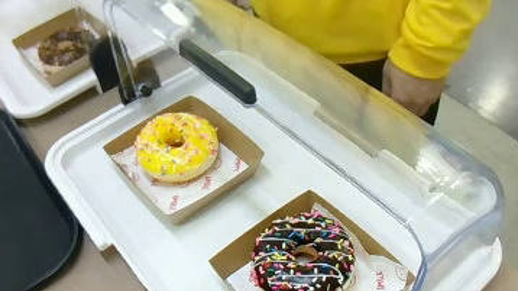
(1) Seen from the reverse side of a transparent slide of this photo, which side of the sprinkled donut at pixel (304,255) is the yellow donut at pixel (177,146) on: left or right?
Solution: Right.
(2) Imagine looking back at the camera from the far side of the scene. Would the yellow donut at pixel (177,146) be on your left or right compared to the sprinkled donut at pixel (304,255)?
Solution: Right.
